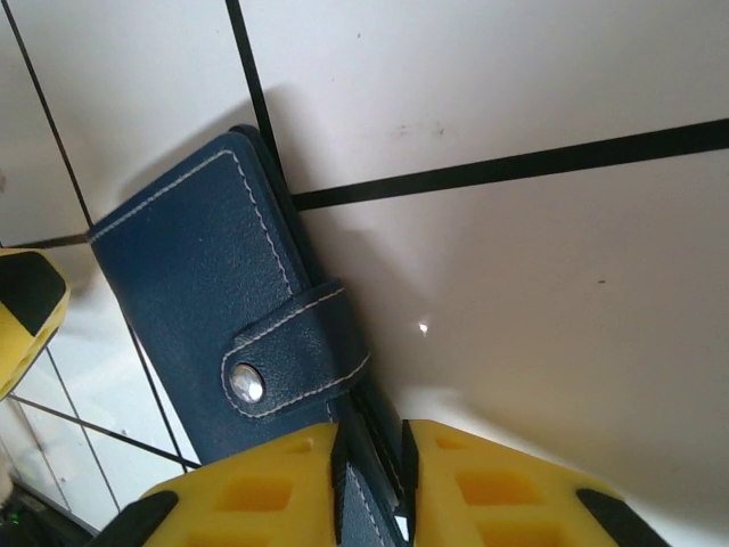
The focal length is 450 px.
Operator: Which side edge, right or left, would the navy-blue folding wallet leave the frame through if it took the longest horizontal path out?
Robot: right
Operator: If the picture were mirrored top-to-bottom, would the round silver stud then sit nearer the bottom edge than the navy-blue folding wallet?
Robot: no
